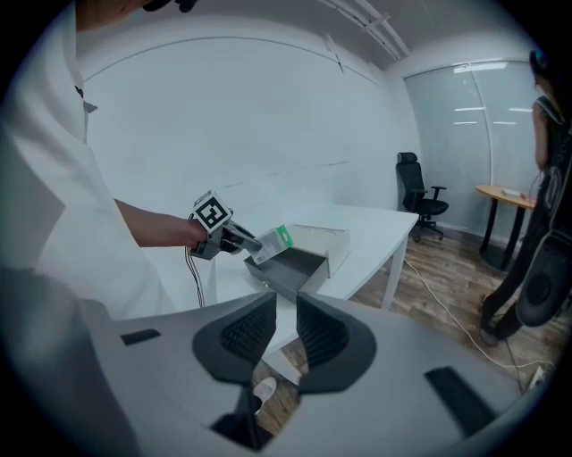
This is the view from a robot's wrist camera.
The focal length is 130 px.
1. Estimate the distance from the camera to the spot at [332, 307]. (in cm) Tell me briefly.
Looks like 7 cm.
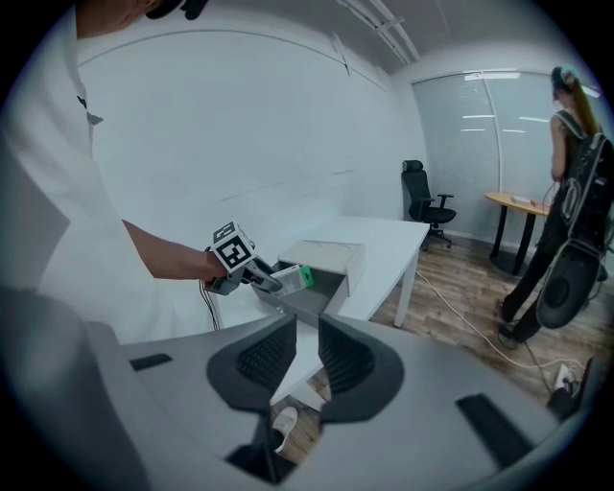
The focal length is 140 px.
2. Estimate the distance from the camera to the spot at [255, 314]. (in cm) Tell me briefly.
Looks like 36 cm.
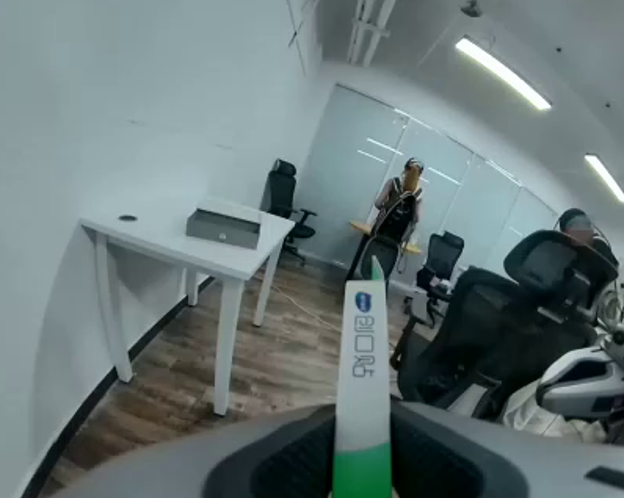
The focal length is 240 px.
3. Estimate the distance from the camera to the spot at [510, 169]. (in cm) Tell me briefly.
Looks like 260 cm.
